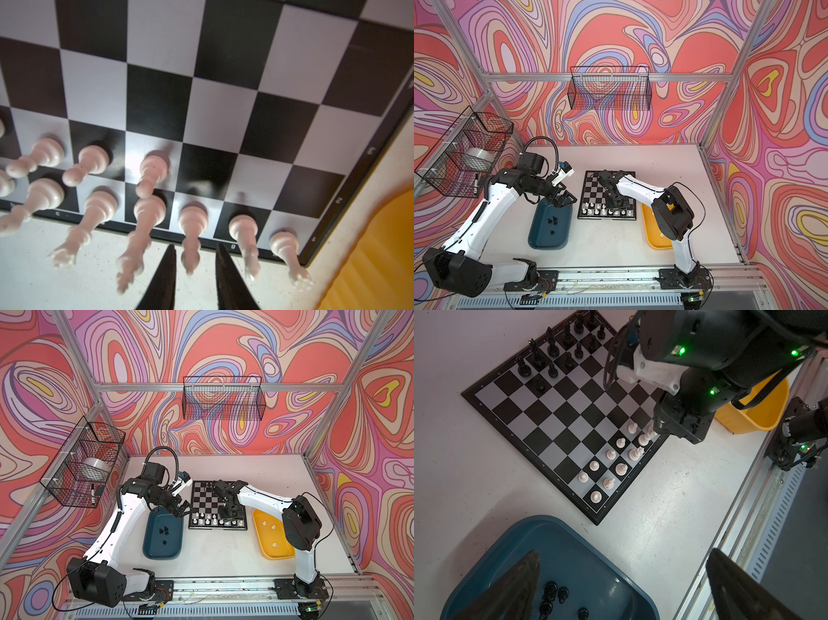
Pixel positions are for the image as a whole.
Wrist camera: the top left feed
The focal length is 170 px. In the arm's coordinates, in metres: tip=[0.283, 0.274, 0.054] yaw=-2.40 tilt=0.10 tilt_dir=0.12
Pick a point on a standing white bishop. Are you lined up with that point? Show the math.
Standing white bishop: at (192, 228)
Spot straight below the gripper: (192, 253)
Error right in the picture ~ 0.000 m
Error up in the picture ~ 0.006 m
Picture right, in the arm's axes = (cos(yaw), sin(yaw)) = (cos(-2.40), sin(-2.40)) = (-0.737, -0.675)
Picture up, in the arm's axes = (-sin(yaw), cos(yaw)) = (0.675, -0.737)
Move = error right * picture right + error up * picture up = 0.000 * (-0.737, -0.675) + 0.006 * (0.675, -0.737) = (0.004, -0.004) m
Goal = tip + move = (0.283, 0.274) + (0.004, -0.004) = (0.287, 0.270) m
Distance to move = sqrt(0.004**2 + (-0.004)**2) = 0.006 m
Lined up (within 0.02 m)? 0.006 < 0.02, so yes
